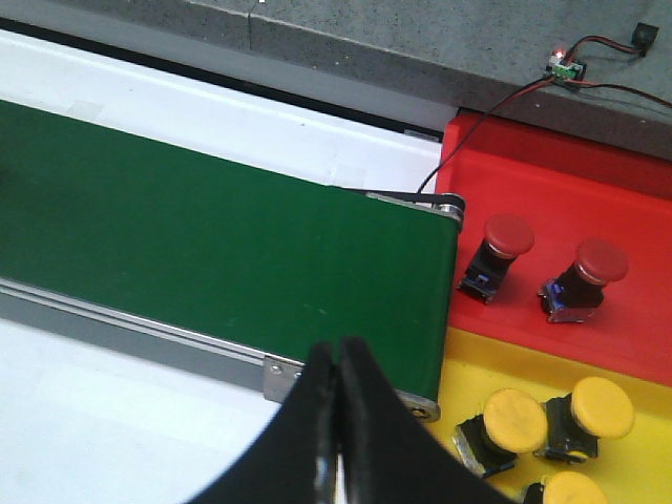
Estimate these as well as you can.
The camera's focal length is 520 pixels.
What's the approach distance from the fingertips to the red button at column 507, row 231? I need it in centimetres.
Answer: 27.0 cm
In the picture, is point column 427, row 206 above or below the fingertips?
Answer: above
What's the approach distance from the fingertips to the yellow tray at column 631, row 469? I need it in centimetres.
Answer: 19.4 cm
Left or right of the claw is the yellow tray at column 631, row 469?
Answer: right
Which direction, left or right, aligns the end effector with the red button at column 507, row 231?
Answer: right
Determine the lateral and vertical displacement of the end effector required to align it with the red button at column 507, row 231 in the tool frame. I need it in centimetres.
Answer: 12.6 cm to the right / 6.0 cm down
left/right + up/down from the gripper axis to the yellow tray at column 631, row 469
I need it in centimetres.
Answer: 20.9 cm to the right / 21.3 cm down
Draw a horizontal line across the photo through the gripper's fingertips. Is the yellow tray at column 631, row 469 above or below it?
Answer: below
